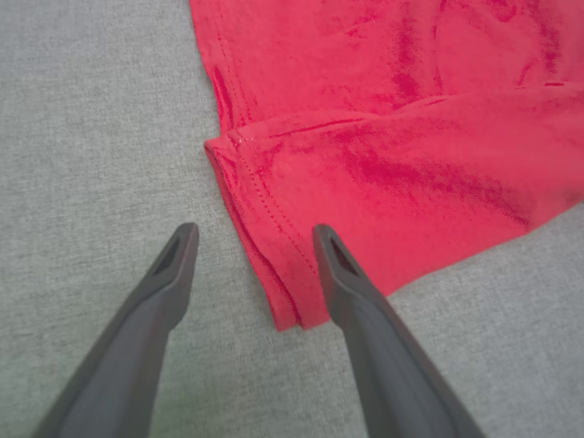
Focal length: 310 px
From this vantage point, how far off is the surface at <77, 353>, in millimetres?
Answer:
Approx. 105 mm
Is the surface at <504, 304> more than 60 mm from where the picture was taken? Yes or no?
Answer:
Yes
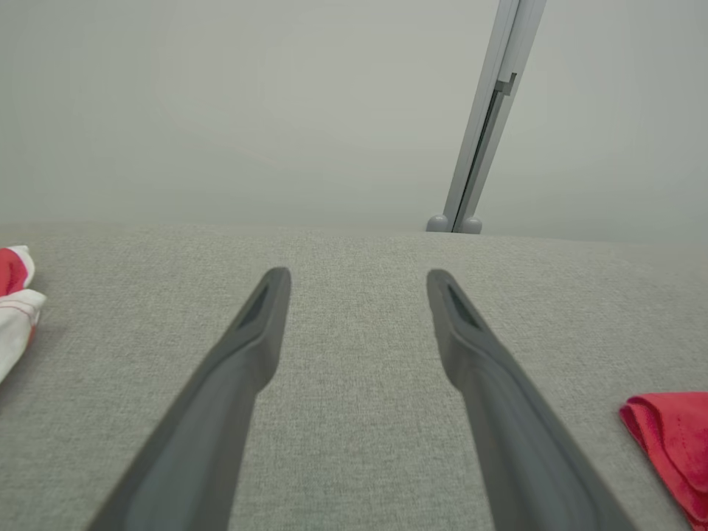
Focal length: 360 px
From this vantage point, how far off is the surface at <591, 37>, in millimetres?
Answer:
Approx. 523 mm
Is the surface at <309, 473> more than 340 mm from where the picture was taken? Yes or no?
Answer:
No
